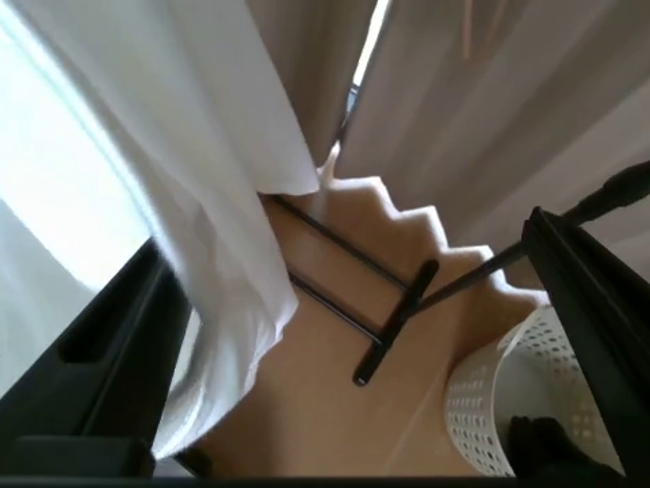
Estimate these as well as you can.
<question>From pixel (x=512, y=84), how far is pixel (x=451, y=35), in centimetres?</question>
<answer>~13.8 cm</answer>
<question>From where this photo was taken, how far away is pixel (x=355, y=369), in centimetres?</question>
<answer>~116.2 cm</answer>
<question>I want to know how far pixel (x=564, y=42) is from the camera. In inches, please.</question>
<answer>~26.4 in</answer>
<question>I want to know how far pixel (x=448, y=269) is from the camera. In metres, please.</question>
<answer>~1.286 m</answer>
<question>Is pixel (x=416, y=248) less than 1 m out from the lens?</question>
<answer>no</answer>
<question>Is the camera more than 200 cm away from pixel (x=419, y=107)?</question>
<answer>no</answer>
